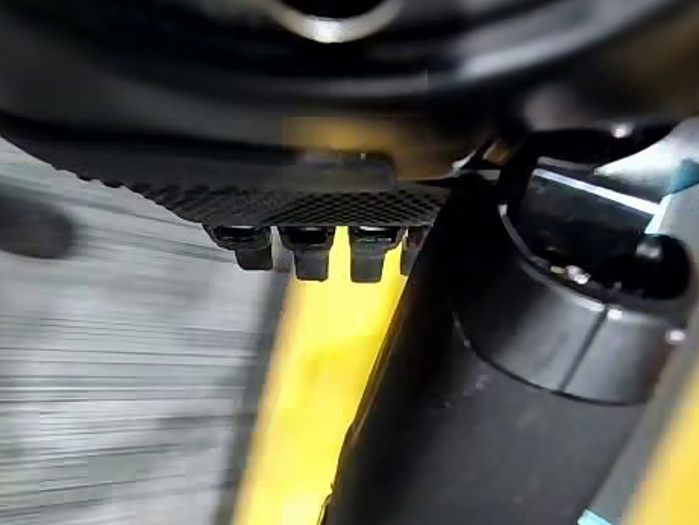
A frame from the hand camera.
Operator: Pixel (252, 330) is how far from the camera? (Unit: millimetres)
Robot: Around 680 millimetres.
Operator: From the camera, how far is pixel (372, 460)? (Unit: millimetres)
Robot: Around 86 millimetres.
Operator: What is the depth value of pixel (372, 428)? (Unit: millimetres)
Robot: Around 87 millimetres.
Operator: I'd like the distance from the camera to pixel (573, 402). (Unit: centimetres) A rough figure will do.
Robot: Around 7 centimetres.
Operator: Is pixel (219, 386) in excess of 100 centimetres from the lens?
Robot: No.
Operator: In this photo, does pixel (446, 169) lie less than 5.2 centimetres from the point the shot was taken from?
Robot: No.
